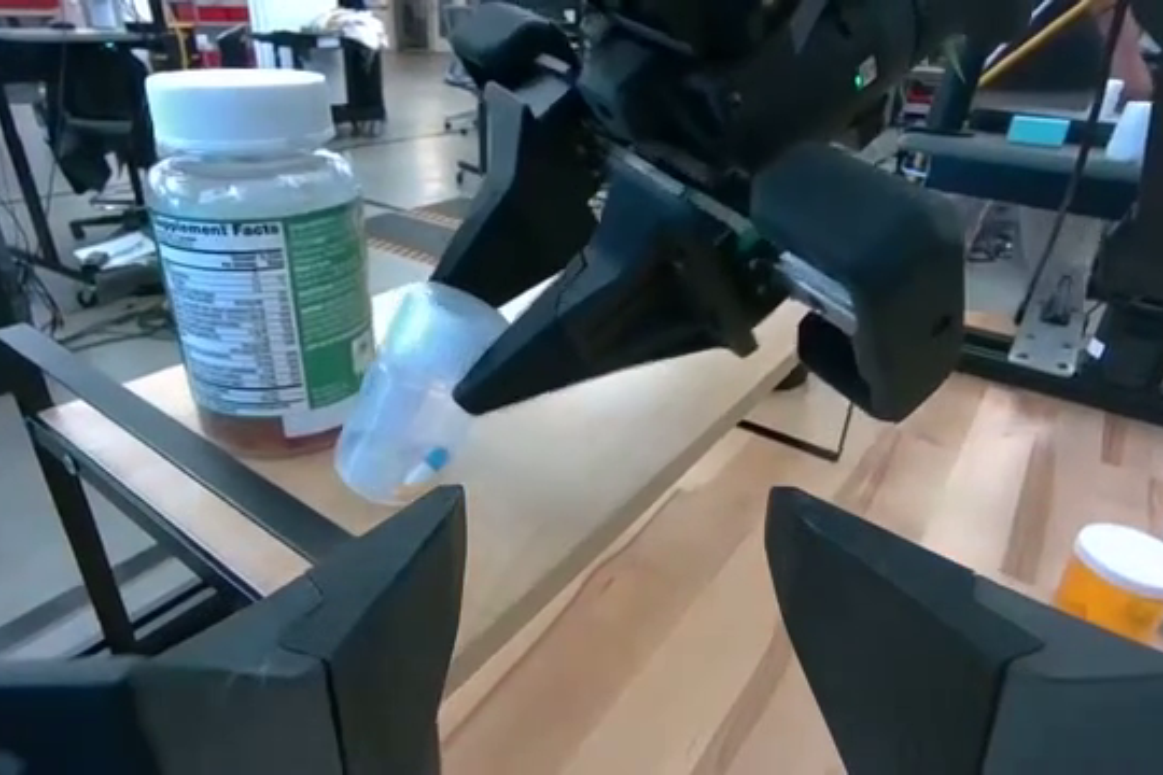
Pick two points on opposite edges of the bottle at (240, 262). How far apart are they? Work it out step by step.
True size ≈ 5.9 cm
Opposite edges: (161, 269), (365, 252)
Apparent size = √((365 - 161)² + (269 - 252)²) = 205 px
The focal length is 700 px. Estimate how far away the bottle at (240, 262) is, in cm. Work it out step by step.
Depth = focal length × true size / apparent size = 700 × 5.9 / 205 = 20.1 cm
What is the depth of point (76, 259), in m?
2.91
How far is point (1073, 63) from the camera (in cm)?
93.7
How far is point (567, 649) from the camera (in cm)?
34.8
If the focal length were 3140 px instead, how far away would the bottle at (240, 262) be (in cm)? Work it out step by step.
Depth = focal length × true size / apparent size = 3140 × 5.9 / 205 = 90.4 cm
